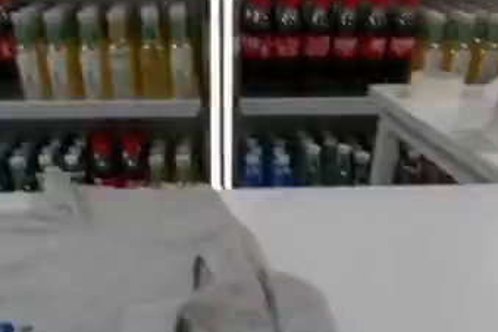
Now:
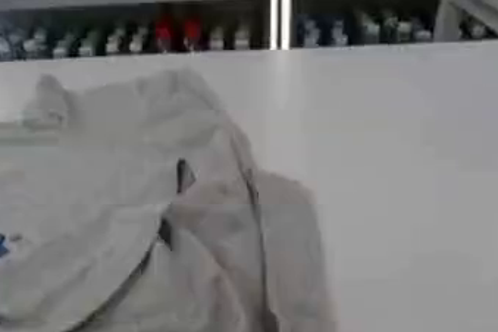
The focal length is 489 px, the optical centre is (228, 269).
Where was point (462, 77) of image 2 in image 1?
[420, 230]
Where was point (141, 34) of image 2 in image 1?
[78, 146]
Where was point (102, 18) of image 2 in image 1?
[36, 128]
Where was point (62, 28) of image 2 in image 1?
out of view
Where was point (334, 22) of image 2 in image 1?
[275, 141]
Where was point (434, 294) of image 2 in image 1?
out of view
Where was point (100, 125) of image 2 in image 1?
out of view
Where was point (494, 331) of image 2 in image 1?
out of view
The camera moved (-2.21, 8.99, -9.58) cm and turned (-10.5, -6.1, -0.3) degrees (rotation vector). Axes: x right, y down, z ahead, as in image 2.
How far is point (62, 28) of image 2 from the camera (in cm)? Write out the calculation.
Same point in image 1: out of view, so can't triangulate
Depth by eye ≈ 144.9 cm
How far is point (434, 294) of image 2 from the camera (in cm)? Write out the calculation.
Same point in image 1: out of view, so can't triangulate
Depth by eye ≈ 28.7 cm
